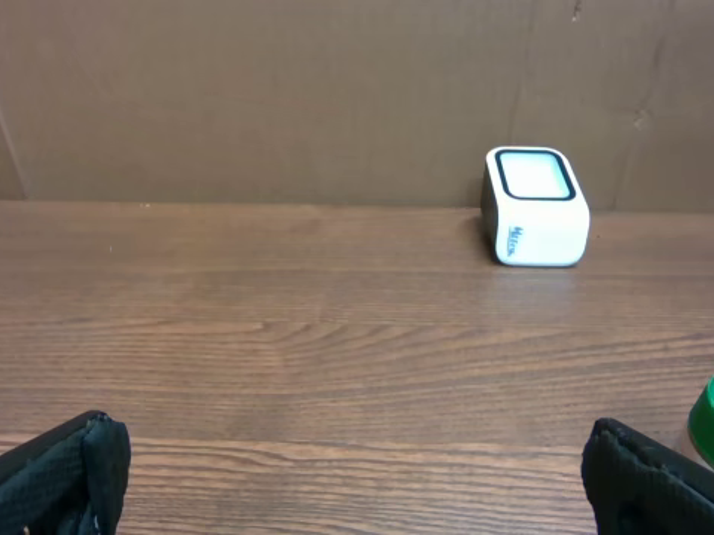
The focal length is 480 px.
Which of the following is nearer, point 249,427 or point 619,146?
point 249,427

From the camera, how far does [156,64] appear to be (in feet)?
1.901

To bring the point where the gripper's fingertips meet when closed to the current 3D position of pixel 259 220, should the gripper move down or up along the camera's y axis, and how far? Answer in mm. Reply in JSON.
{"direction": "up", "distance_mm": 90}

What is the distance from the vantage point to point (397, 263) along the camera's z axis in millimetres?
500

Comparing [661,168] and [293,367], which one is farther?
[661,168]

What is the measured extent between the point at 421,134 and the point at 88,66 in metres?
0.420

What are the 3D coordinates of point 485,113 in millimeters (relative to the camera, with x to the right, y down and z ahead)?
(154, -184, 581)

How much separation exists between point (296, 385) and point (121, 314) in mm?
181

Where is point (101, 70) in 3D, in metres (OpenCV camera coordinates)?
(-0.315, -0.243, 0.587)

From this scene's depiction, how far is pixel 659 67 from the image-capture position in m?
0.543

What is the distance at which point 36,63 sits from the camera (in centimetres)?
59.0

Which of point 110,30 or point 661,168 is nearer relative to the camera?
point 110,30

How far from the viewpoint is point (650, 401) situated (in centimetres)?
33.7

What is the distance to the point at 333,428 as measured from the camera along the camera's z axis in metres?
0.312

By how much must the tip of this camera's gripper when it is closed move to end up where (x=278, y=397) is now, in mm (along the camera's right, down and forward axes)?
(-52, 56, 239)

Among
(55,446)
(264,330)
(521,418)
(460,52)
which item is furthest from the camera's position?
(460,52)

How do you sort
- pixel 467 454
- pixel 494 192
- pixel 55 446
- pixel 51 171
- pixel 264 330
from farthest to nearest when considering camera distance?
pixel 51 171 → pixel 494 192 → pixel 264 330 → pixel 467 454 → pixel 55 446

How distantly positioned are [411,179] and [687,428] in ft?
1.476

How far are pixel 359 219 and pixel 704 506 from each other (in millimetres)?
534

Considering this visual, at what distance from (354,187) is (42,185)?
1.455ft

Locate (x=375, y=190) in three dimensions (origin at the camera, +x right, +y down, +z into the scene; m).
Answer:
(0.024, -0.101, 0.641)

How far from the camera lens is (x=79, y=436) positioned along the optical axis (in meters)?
0.083

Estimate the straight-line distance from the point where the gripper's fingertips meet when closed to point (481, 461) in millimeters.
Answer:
227

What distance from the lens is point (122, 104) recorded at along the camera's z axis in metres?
0.608

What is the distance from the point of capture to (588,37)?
0.532m

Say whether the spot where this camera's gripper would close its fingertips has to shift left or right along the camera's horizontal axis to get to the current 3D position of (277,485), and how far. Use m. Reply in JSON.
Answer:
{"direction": "left", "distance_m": 0.043}

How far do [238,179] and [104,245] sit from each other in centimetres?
19.5
